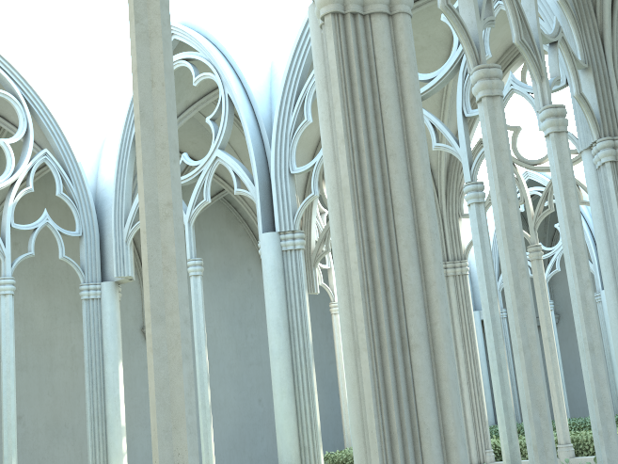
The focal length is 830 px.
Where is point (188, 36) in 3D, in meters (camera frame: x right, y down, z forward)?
(-1.81, -2.95, 12.68)

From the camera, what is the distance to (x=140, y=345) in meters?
19.3

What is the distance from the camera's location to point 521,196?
1417 centimetres

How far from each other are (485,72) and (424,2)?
21.5 ft

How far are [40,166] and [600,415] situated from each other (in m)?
13.2

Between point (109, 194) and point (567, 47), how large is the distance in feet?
27.3

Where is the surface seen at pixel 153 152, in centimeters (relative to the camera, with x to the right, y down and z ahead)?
(-62, -32, 338)

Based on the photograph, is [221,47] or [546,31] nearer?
[546,31]

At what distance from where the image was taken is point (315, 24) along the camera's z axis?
5024 mm

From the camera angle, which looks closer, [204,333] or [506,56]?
[204,333]

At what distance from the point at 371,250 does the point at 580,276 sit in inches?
124

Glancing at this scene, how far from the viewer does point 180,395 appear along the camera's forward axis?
3.16m

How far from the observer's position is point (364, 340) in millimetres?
4294

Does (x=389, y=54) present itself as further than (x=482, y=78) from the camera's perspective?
No

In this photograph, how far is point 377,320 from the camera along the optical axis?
435cm

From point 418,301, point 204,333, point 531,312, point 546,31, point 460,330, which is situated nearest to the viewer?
point 418,301

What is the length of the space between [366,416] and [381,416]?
0.10 metres

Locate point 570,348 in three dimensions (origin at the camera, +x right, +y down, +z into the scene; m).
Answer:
(8.29, 3.70, 26.09)

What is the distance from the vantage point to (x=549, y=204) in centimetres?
1381

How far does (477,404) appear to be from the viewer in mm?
14124

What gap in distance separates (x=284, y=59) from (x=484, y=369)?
12.7 meters

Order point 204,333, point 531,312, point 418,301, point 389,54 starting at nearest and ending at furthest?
1. point 418,301
2. point 389,54
3. point 531,312
4. point 204,333

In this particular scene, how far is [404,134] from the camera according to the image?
463cm
